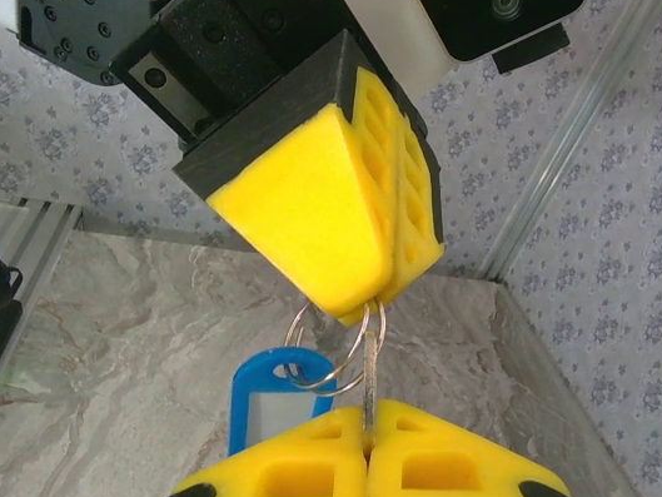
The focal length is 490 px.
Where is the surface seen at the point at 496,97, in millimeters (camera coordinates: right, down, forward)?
(255, -234, 737)

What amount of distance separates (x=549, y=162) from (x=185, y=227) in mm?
617

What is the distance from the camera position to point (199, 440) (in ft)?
1.66

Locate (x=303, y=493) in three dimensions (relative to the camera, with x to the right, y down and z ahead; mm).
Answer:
(-4, 37, 74)

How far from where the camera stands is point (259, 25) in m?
0.14

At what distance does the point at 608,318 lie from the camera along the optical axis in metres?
0.69

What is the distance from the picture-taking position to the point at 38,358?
0.53m

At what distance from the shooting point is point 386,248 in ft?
0.30

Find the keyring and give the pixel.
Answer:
[319,364]

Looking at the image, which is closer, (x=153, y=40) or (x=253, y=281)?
(x=153, y=40)

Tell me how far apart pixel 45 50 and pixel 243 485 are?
0.24 m

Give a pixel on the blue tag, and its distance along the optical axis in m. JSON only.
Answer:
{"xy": [268, 401], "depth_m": 0.105}

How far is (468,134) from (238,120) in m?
0.71

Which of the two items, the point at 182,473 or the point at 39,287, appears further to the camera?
the point at 39,287

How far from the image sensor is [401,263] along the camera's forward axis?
0.10 metres

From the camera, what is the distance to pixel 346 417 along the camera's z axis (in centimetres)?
8.4

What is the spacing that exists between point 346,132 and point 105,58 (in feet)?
0.57

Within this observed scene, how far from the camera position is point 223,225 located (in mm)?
809

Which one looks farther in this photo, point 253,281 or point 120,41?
point 253,281
